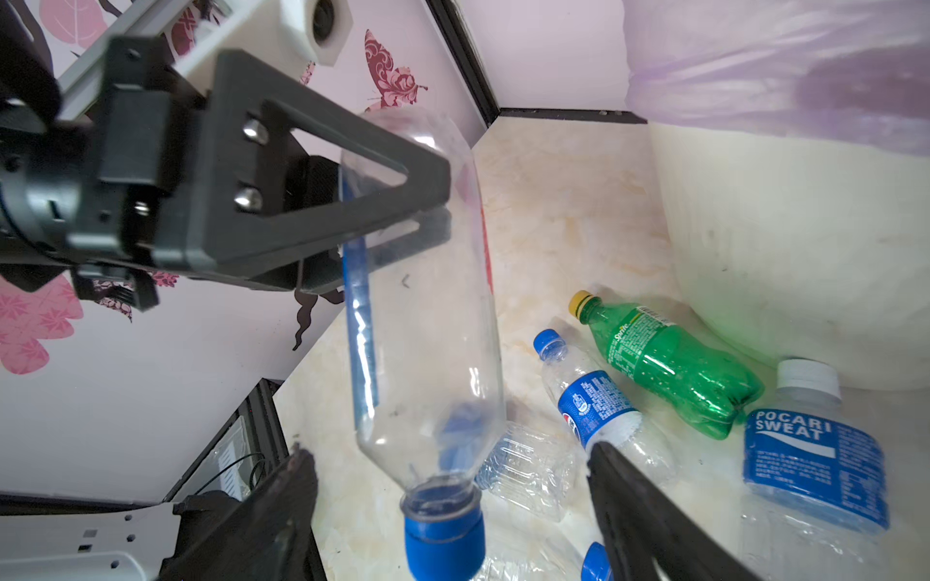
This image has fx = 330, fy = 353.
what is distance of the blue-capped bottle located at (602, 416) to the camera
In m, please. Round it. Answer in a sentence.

The distance between the lens and the blue-capped bottle located at (602, 416) is 0.27 m.

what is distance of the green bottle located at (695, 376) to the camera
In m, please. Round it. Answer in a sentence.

The distance between the lens and the green bottle located at (695, 376) is 0.25 m.

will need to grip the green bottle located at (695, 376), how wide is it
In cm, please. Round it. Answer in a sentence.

The estimated width of the green bottle located at (695, 376) is 6 cm.

